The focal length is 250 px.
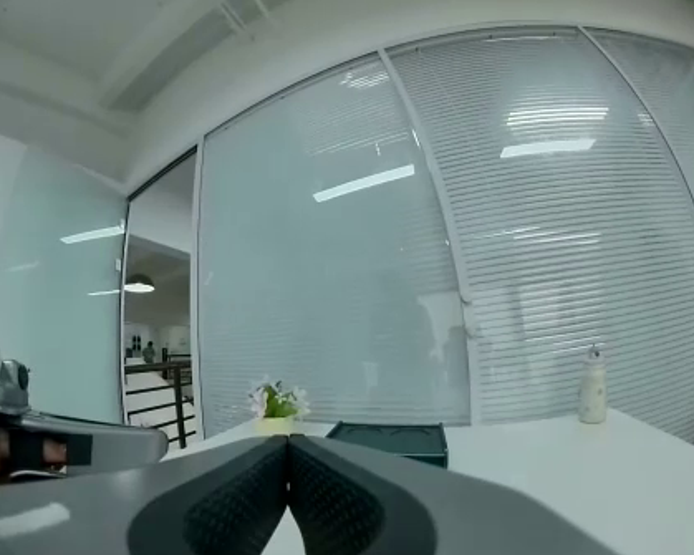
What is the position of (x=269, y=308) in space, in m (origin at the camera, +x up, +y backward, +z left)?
(-0.124, -0.955, 0.308)

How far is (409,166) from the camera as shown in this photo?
909mm

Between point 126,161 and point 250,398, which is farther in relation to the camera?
point 126,161

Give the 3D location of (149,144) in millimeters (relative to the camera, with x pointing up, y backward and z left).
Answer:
(1207, -1618, 1596)

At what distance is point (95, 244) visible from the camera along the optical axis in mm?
1281

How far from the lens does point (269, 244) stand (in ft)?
3.338

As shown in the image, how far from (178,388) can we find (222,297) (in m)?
1.845

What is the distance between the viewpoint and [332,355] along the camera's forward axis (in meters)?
0.845

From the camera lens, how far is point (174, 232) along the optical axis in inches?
83.77

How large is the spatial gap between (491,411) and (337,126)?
120.8 cm

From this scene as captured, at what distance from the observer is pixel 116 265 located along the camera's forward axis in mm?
1426

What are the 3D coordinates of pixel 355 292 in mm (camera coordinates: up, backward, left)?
(-51, -869, -29)

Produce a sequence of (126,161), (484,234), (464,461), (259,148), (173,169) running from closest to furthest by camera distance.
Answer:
(464,461) < (484,234) < (259,148) < (173,169) < (126,161)

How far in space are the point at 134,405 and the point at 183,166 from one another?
247.6 centimetres

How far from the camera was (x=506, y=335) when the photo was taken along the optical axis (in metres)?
0.708

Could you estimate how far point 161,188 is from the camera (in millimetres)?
1614

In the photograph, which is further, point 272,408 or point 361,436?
point 272,408

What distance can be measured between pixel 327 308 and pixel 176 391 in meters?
2.257

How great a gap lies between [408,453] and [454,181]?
826mm

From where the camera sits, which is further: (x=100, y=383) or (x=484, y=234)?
(x=100, y=383)

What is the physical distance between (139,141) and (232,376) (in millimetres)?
2362

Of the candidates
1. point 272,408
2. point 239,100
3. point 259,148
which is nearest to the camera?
point 272,408

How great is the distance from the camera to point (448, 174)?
863mm
